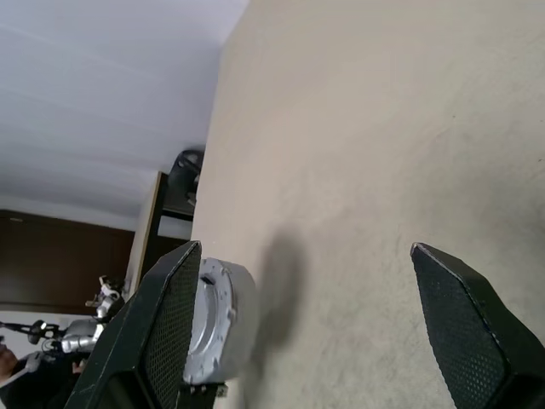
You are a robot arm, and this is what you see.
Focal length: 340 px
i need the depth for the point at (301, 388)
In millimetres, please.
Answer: 235
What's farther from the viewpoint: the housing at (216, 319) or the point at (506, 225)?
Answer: housing at (216, 319)
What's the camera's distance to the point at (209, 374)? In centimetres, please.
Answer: 22.6
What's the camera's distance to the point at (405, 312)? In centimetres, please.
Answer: 16.9
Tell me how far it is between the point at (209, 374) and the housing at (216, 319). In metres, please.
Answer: 0.035
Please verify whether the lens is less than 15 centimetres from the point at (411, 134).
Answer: No
